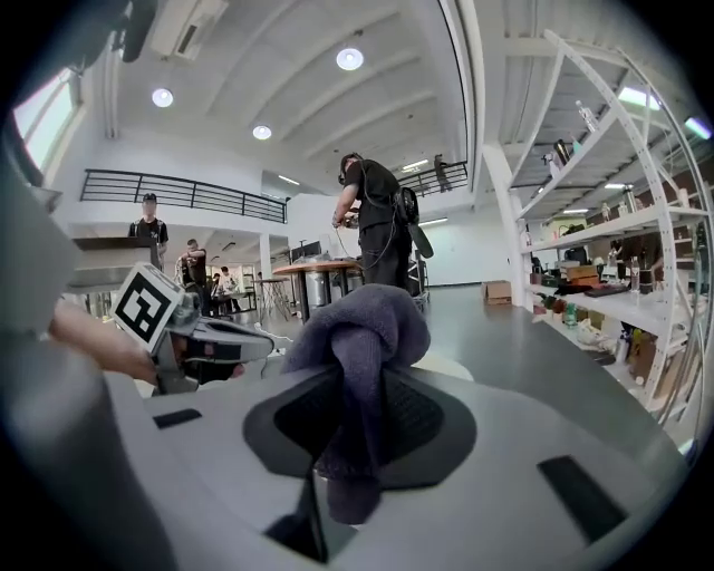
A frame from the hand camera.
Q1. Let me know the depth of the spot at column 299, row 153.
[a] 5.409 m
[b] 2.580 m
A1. [a] 5.409 m

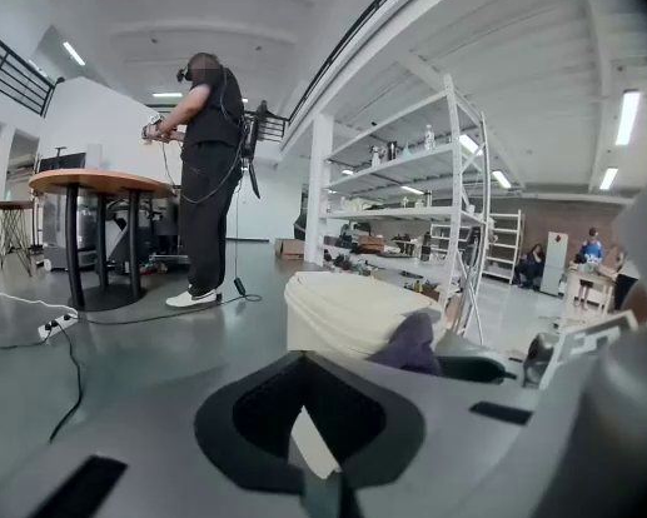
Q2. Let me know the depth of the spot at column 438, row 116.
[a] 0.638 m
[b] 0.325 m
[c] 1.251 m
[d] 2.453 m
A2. [c] 1.251 m

